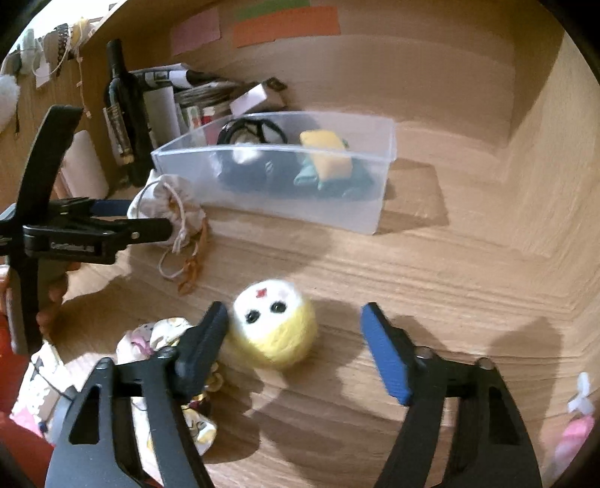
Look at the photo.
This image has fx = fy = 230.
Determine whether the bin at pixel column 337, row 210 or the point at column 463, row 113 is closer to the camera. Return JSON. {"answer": "bin at pixel column 337, row 210"}
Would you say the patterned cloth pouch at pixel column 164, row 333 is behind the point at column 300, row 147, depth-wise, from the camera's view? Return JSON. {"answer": false}
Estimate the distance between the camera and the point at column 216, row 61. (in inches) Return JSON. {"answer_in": 13.5}
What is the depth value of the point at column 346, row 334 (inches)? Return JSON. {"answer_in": 5.1}
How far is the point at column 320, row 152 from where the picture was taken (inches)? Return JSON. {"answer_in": 6.2}
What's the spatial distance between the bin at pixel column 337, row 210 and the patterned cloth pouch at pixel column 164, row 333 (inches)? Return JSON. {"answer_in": 6.2}
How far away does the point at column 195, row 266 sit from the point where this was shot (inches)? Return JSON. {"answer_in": 7.2}
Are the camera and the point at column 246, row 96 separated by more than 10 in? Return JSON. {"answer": true}
